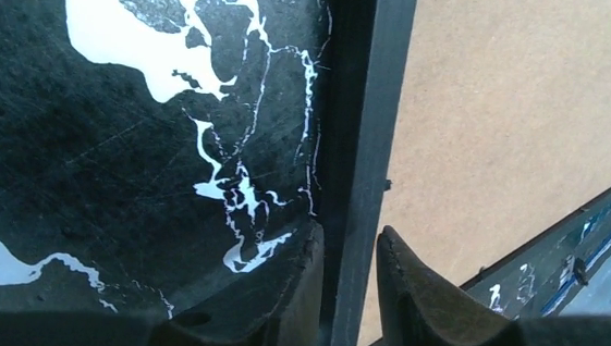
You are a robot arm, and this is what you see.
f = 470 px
Input: farther from camera: the spot at (475, 26) or the spot at (5, 206)?
Output: The spot at (475, 26) is deeper.
Input: Which has more distance from the camera: the spot at (581, 248) or the spot at (236, 292)?
Output: The spot at (581, 248) is more distant.
Input: how far away is the spot at (475, 26) from the spot at (367, 86)
Measure in inches.
Output: Somewhere around 2.0 inches.
Input: From where the camera is, is the spot at (367, 86) the more distant one compared to the spot at (125, 81)? (yes/no)
Output: Yes.
Input: What is the distance between the spot at (236, 292) and the spot at (581, 248), measured point to point? Measure in inches.
Output: Straight line: 17.3 inches.
Input: Please report the distance between the lens and the spot at (8, 112). Measure in inches.
Output: Roughly 3.7 inches from the viewpoint.
